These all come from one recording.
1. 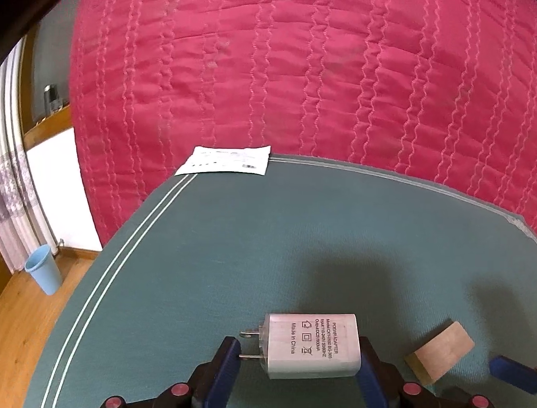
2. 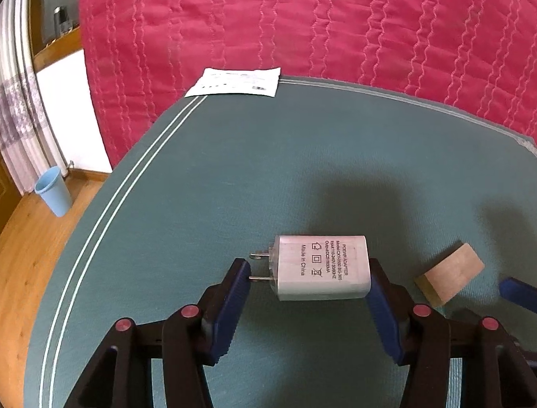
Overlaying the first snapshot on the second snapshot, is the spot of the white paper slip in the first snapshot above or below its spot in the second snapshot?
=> below
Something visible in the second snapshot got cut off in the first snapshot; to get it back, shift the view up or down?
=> down
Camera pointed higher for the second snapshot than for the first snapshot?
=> no
